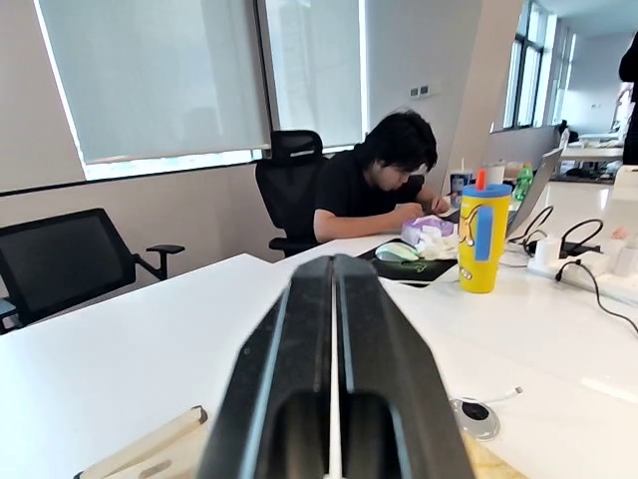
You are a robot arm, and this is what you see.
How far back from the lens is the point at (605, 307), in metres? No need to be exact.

0.49

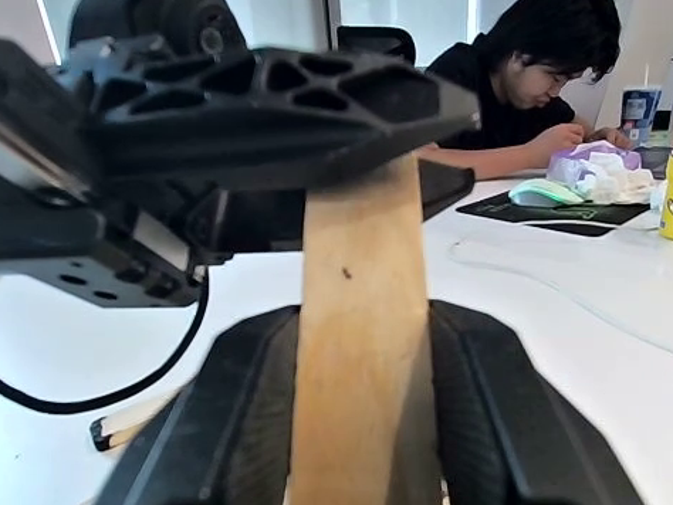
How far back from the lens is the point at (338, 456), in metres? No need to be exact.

0.07

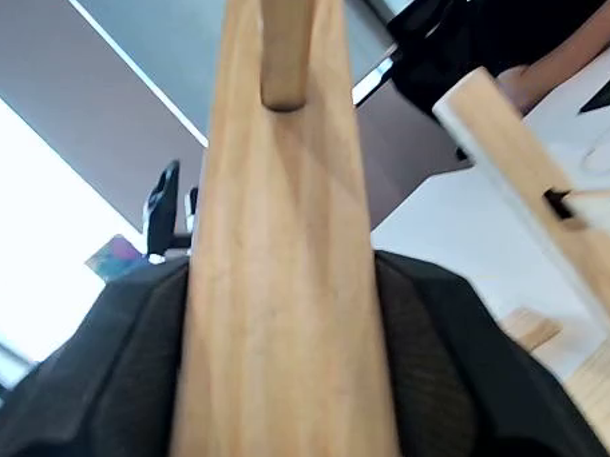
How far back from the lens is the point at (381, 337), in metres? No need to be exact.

0.08

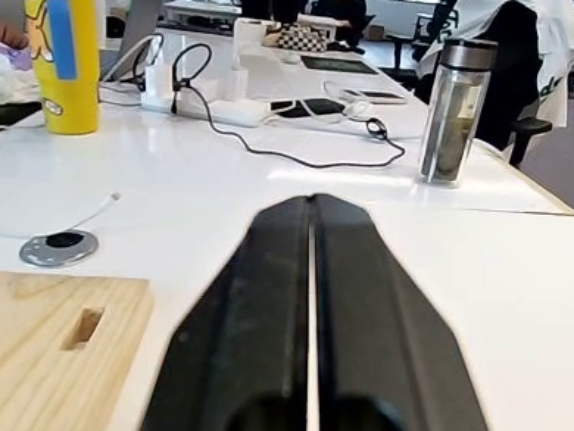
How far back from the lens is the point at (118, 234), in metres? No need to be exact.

0.41

